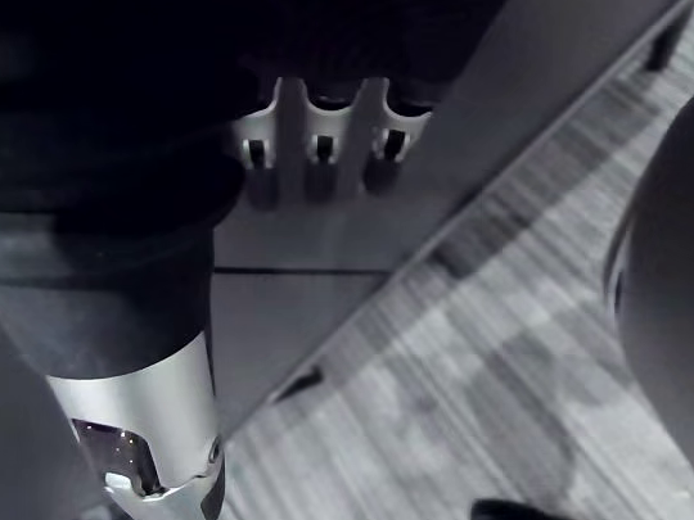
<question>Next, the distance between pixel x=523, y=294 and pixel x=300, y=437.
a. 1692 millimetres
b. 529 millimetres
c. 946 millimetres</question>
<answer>b. 529 millimetres</answer>
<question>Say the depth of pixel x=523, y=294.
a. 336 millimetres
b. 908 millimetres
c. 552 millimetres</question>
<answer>c. 552 millimetres</answer>
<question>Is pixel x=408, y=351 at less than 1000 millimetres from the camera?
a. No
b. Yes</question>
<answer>b. Yes</answer>
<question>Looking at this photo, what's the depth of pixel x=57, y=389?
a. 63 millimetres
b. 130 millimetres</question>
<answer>a. 63 millimetres</answer>
